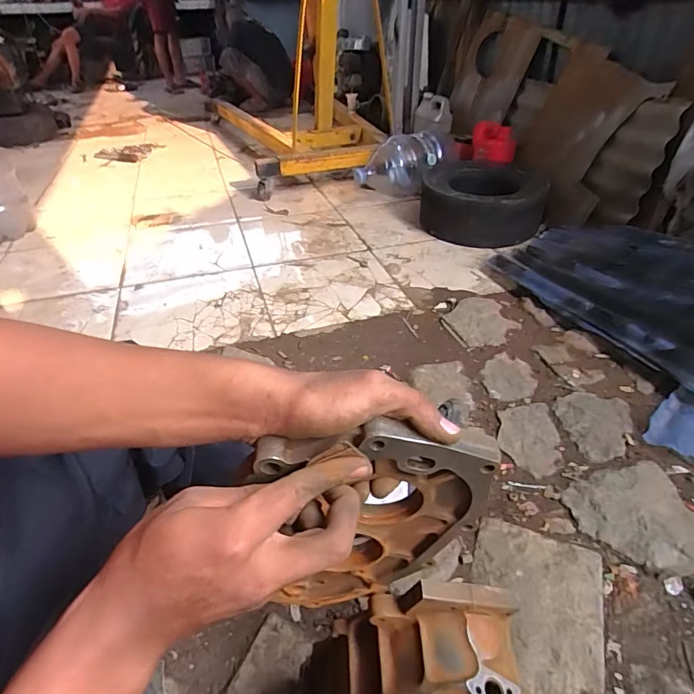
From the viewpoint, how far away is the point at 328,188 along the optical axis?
212.7 cm

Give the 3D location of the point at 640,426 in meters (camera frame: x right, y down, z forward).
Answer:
(0.564, 0.152, 0.862)

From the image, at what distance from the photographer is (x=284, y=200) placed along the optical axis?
1986mm

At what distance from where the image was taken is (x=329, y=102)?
243.8cm

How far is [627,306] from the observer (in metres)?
1.089

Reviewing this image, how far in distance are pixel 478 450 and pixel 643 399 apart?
814 millimetres

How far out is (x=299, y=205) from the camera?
193.1 cm

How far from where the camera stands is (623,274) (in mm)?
1210

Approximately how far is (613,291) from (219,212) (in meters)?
1.471

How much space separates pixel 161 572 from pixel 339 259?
133.5 centimetres

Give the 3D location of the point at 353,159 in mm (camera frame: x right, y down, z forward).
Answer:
(30, -818, 1949)

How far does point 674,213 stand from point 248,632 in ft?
4.683

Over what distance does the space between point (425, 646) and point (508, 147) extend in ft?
5.749

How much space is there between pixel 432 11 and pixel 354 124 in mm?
653

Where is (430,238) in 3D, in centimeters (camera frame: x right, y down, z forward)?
(30.0, -39.1, 161.4)

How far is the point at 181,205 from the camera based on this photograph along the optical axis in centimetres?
202.8

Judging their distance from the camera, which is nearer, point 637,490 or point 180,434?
point 180,434

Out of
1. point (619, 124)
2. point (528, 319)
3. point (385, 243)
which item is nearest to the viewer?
point (528, 319)

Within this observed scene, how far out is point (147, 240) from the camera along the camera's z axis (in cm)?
174.5

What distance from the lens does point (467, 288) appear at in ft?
4.366

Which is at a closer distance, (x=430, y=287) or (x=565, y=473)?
(x=565, y=473)

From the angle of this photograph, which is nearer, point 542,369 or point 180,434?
point 180,434

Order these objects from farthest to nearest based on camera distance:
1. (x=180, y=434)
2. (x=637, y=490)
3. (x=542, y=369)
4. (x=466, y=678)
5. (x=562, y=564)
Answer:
(x=542, y=369), (x=637, y=490), (x=562, y=564), (x=466, y=678), (x=180, y=434)
